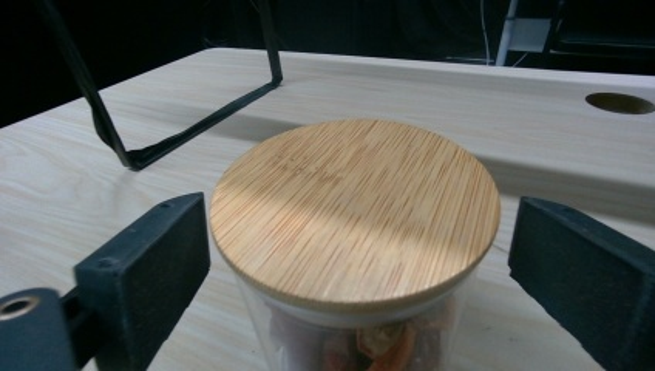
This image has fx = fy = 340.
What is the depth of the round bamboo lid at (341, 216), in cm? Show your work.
Actual size ≈ 6.2 cm
Edge pixels: (210, 216), (498, 216)
Apparent size = 498 - 210 = 288 px
Distance from the camera = focal length × actual size / apparent size = 340 × 6.2 / 288 = 7.3 cm
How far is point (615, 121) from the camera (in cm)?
27.2
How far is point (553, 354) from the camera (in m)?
0.128
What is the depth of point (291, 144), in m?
0.098
